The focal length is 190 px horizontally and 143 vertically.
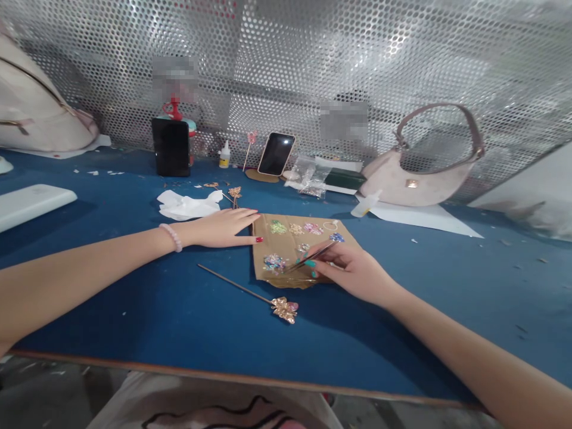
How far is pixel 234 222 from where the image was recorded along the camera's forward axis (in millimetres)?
309

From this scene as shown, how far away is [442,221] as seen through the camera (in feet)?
2.00

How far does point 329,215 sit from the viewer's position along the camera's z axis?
0.47m

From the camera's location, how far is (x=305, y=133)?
4.300ft

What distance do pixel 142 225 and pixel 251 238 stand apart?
186mm

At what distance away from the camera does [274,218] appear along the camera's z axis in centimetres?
38.3

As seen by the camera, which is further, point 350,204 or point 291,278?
point 350,204

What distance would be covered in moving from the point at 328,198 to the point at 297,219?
0.19 meters

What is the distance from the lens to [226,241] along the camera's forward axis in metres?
0.27

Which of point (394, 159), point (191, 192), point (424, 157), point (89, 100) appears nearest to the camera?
point (191, 192)

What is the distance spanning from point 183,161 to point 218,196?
184 mm

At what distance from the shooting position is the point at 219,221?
0.29m

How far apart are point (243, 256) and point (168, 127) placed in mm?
419

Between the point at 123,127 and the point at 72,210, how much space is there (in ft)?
6.97

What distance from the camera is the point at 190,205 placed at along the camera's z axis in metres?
0.31

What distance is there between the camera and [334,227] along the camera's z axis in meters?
0.42

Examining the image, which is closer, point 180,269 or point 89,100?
point 180,269

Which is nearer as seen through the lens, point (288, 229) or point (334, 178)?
point (288, 229)

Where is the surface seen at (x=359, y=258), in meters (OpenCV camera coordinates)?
(0.082, 0.069, 0.241)

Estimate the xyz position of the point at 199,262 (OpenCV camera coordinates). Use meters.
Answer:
(-0.121, 0.091, 0.247)

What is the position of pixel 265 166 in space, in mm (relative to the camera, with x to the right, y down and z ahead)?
(-112, -338, 975)

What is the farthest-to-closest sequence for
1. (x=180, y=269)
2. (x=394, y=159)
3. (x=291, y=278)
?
(x=394, y=159) > (x=291, y=278) > (x=180, y=269)

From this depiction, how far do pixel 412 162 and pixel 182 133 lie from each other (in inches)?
25.65
